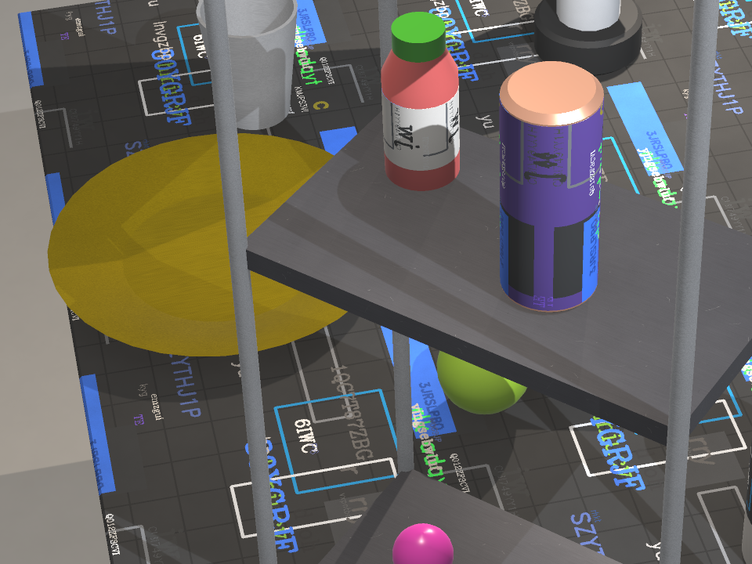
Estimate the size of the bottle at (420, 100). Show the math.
Physical span ~ 10.5 cm
Edge pixels: (417, 11), (423, 190)
Apparent span = sqrt((423 - 417)**2 + (190 - 11)**2) = 179 px
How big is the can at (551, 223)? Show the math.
Physical span ~ 13.9 cm
Edge pixels: (551, 61), (551, 312)
Apparent span = 312 - 61 = 251 px
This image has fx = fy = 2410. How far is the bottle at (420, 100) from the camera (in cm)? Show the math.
Distance = focal length * physical span / apparent span = 2410 * 10.5 / 179 = 141.4 cm
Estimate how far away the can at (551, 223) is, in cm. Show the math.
Distance = focal length * physical span / apparent span = 2410 * 13.9 / 251 = 133.5 cm
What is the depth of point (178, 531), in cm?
163.1
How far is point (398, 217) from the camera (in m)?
1.36
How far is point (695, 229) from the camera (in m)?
1.13
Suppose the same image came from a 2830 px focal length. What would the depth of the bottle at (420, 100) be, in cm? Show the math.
Distance = focal length * physical span / apparent span = 2830 * 10.5 / 179 = 166.0 cm
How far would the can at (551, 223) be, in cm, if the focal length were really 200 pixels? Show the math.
Distance = focal length * physical span / apparent span = 200 * 13.9 / 251 = 11.1 cm
